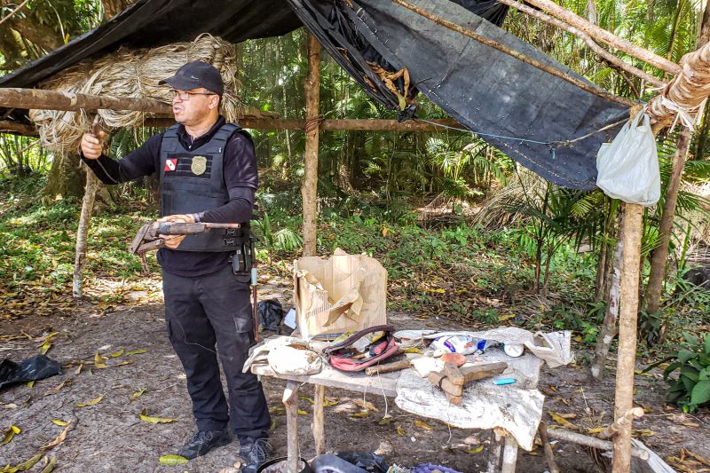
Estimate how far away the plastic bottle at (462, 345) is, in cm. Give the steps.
Opposite edges: (429, 346), (487, 343)
Real size parallel to the image plane ≈ 30.2 cm
Apparent size = √((487 - 429)² + (346 - 343)²) = 58 px
Focal length ≈ 510 px
Distance from the camera = focal length · real size / apparent size = 510 · 30.2 / 58 = 265.6 cm
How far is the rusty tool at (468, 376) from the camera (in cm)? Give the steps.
Opposite edges: (450, 401), (505, 362)
Real size parallel to the image plane ≈ 29.3 cm
Apparent size = √((505 - 450)² + (401 - 362)²) = 67 px
Distance from the camera = focal length · real size / apparent size = 510 · 29.3 / 67 = 223.0 cm
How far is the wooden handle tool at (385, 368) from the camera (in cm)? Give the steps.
Opposite edges: (365, 373), (410, 362)
Real size parallel to the image plane ≈ 21.8 cm
Apparent size = √((410 - 365)² + (373 - 362)²) = 46 px
Distance from the camera = focal length · real size / apparent size = 510 · 21.8 / 46 = 241.7 cm
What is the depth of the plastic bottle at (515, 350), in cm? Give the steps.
Opposite edges: (503, 349), (524, 350)
Real size parallel to the image plane ≈ 10.8 cm
Apparent size = √((524 - 503)² + (350 - 349)²) = 21 px
Distance from the camera = focal length · real size / apparent size = 510 · 10.8 / 21 = 262.3 cm
